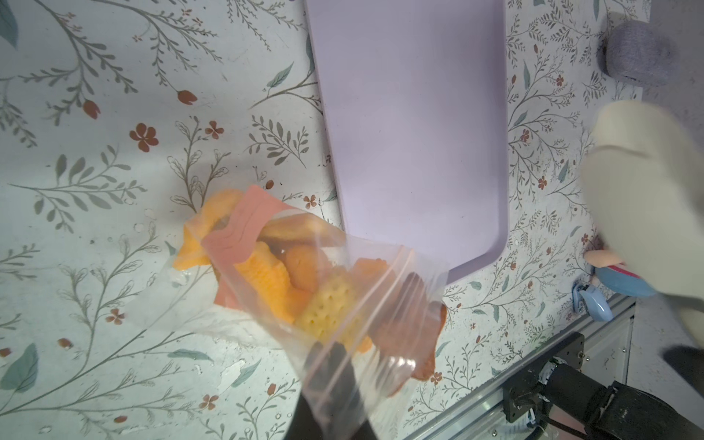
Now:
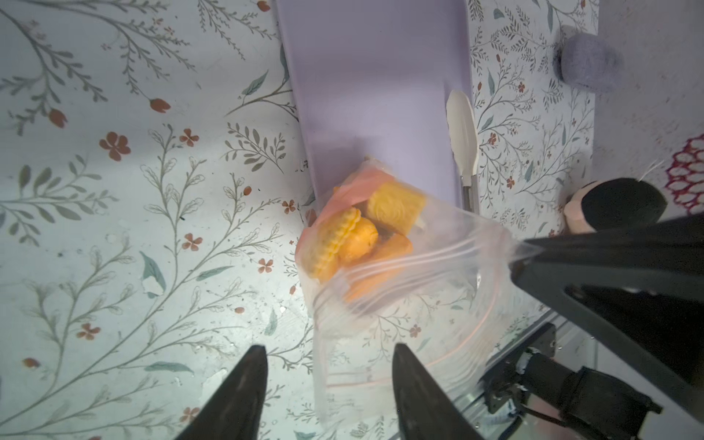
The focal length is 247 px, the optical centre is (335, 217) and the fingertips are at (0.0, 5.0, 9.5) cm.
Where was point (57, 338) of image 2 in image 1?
[88, 321]
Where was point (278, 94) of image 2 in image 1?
[303, 86]
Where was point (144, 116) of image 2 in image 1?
[171, 108]
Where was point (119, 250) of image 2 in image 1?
[146, 239]
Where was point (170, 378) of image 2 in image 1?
[191, 366]
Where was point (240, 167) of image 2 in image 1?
[263, 161]
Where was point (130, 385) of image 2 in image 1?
[154, 370]
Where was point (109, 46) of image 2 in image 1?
[140, 37]
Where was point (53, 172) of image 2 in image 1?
[87, 162]
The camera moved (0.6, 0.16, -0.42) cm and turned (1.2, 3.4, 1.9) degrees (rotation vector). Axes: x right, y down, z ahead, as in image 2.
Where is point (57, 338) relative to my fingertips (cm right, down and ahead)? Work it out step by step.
In image 1: (88, 321)
Lens distortion: small
With the camera's turn undone = (88, 321) rotated by (-1.2, -3.4, -1.9) degrees = (58, 343)
Parallax in y = 343 - 338 = 5 px, too small to triangulate
Depth by eye ≈ 16.7 cm
Right of the camera ≈ -18.9 cm
Down from the camera ≈ 7.8 cm
From the fingertips = (right, down, depth) - fingertips = (-18.9, 7.8, 16.7) - (0.0, 5.0, 9.5) = (-18.9, 2.8, 7.2) cm
Is that point where the fingertips would close? no
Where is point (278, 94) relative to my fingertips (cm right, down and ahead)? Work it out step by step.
In image 1: (303, 86)
Lens distortion: small
With the camera's turn undone = (303, 86) rotated by (-1.2, -3.4, -1.9) degrees = (284, 93)
Parallax in x = 284 - 278 = 6 px, too small to triangulate
Depth by eye ≈ 20.6 cm
Right of the camera ≈ -4.7 cm
Down from the camera ≈ -9.7 cm
From the fingertips = (right, down, depth) - fingertips = (-4.7, -9.7, 20.6) - (0.0, 5.0, 9.5) = (-4.7, -14.7, 11.1) cm
Is that point where the fingertips would close? no
